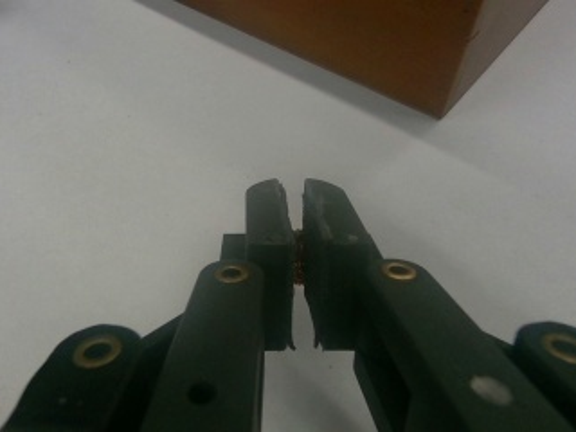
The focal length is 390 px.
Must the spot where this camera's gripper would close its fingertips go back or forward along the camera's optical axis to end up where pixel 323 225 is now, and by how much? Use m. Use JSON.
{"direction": "back", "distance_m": 0.030}

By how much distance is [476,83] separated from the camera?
0.546 ft

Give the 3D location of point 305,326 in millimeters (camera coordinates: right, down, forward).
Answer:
(5, 34, 119)

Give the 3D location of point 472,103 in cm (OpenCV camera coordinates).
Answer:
(7.4, -4.5, 16.1)

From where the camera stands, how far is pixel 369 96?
6.59 inches

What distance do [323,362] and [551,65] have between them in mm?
155

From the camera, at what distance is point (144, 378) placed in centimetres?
5.8

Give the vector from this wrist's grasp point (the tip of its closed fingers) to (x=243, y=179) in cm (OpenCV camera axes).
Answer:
(-1.9, -2.1, 3.7)

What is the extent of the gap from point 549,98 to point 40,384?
0.19m

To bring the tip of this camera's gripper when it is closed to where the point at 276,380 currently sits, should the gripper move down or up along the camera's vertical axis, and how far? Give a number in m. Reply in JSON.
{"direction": "down", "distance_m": 0.041}

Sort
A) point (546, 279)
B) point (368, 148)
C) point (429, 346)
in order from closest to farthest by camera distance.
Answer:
1. point (429, 346)
2. point (546, 279)
3. point (368, 148)

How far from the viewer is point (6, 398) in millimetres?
114

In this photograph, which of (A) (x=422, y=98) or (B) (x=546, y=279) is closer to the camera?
(B) (x=546, y=279)

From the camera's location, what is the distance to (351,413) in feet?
0.35

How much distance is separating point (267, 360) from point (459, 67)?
0.12m

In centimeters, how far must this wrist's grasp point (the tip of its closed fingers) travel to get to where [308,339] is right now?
3.1

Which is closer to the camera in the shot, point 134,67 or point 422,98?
point 422,98

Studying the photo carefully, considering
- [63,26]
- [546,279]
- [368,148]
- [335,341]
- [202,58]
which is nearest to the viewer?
[335,341]

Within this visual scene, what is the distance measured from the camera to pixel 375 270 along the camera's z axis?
7.4 centimetres

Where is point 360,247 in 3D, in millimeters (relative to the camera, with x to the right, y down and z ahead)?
(14, 6, 77)

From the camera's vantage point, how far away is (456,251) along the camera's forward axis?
0.13 m

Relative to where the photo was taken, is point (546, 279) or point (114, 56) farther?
point (114, 56)

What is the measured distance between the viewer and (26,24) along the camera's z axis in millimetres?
221

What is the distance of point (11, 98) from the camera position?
7.36 inches

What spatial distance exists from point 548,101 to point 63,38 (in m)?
0.24

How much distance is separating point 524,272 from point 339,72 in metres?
0.11

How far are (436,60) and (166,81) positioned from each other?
0.389 ft
